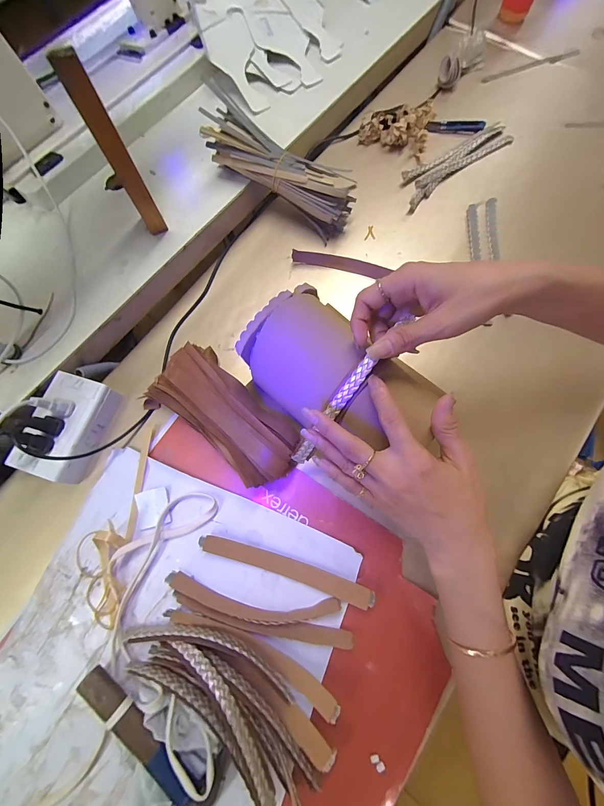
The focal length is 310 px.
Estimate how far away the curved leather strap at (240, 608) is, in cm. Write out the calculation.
Endpoints: (166, 580), (339, 611)
Actual size ≈ 18.4 cm
Apparent size = √((339 - 166)² + (611 - 580)²) = 176 px
Distance = focal length · actual size / apparent size = 310 · 18.4 / 176 = 32.4 cm
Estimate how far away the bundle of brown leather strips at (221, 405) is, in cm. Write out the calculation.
Endpoints: (166, 366), (294, 466)
Actual size ≈ 19.1 cm
Apparent size = √((294 - 166)² + (466 - 366)²) = 162 px
Distance = focal length · actual size / apparent size = 310 · 19.1 / 162 = 36.5 cm
